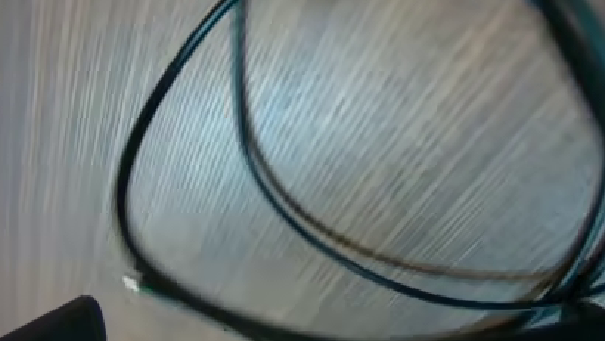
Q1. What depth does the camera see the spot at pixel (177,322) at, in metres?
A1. That's 0.261 metres.

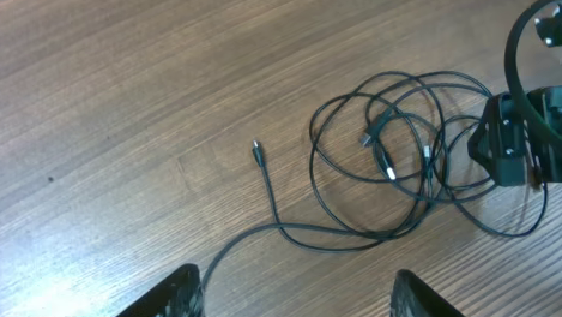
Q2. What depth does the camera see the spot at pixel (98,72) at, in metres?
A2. That's 0.454 metres.

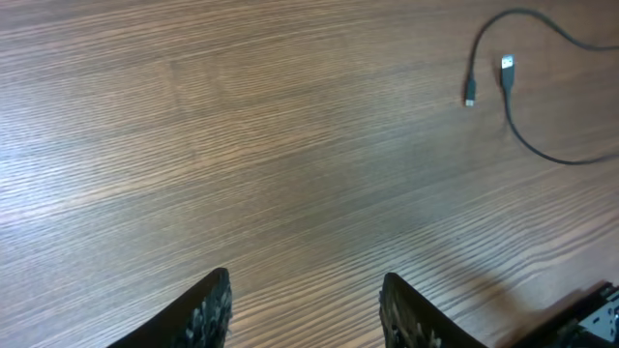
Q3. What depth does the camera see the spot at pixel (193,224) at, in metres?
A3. That's 0.280 metres.

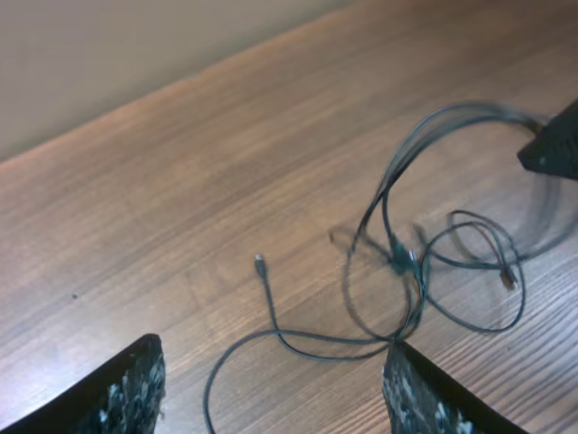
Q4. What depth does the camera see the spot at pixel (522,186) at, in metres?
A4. That's 0.508 metres.

